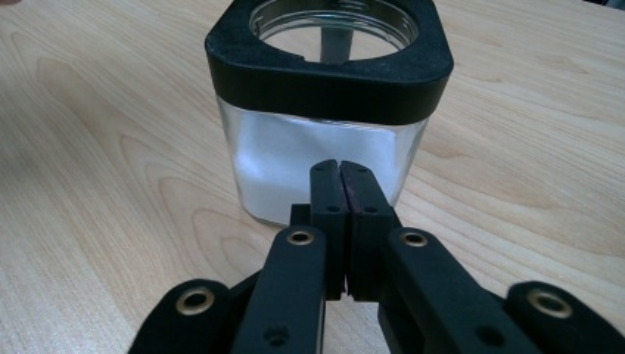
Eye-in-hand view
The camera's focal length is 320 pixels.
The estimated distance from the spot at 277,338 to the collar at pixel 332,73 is 2.4 inches.
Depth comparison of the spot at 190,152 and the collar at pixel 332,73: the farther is the spot at 190,152.
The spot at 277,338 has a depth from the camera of 1.9 inches.
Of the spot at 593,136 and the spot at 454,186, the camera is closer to the spot at 454,186.
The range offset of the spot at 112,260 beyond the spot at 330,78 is 2.0 inches.
